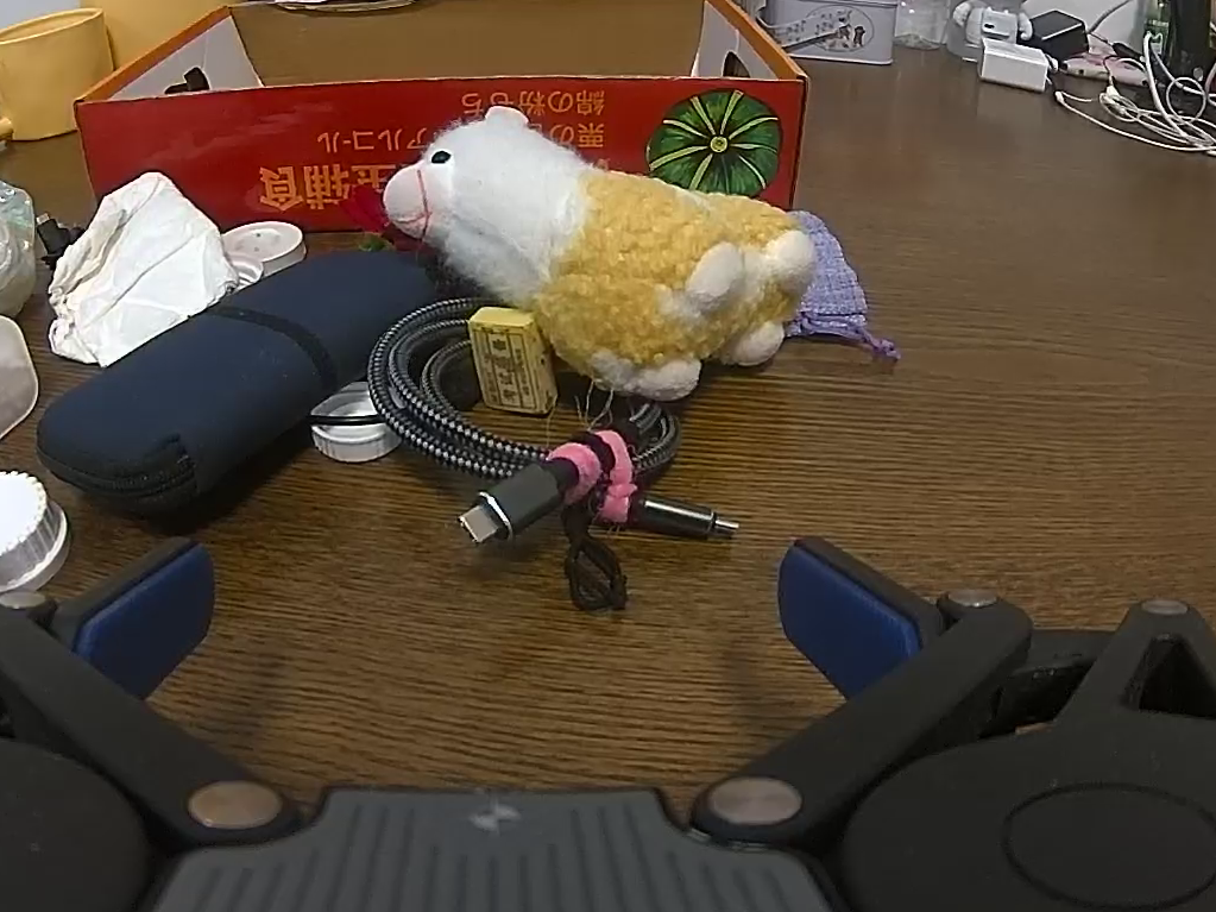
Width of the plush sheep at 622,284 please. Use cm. Probably around 5.4 cm.
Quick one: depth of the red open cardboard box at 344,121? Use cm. Maybe 36.0 cm.
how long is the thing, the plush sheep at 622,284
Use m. About 0.135 m, I think.
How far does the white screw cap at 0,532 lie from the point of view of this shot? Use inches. Close to 8.2 in.
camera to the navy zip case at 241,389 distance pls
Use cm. The depth is 23.3 cm.
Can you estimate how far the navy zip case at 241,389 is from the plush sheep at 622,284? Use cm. It comes to 10.6 cm.
